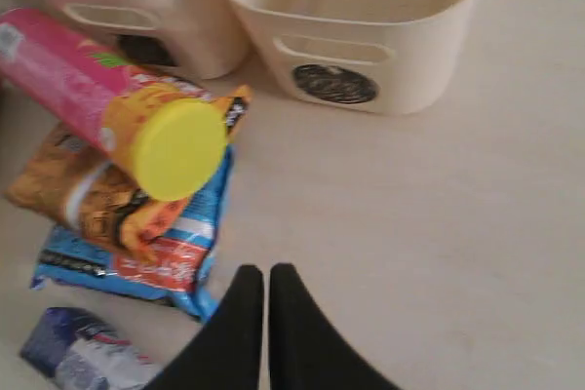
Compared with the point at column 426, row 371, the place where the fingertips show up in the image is higher.
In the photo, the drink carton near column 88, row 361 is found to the left of the gripper.
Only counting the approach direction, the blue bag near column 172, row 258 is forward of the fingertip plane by 21.1 cm.
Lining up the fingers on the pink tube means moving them 10.6 cm left and 0.5 cm up.
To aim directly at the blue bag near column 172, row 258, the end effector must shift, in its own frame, down.
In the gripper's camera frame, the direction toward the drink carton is down.
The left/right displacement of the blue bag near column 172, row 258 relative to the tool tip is 7.0 cm left.
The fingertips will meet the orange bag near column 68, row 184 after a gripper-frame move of 14.4 cm left, 6.1 cm down and 22.6 cm forward.
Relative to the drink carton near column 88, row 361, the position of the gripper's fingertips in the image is higher.
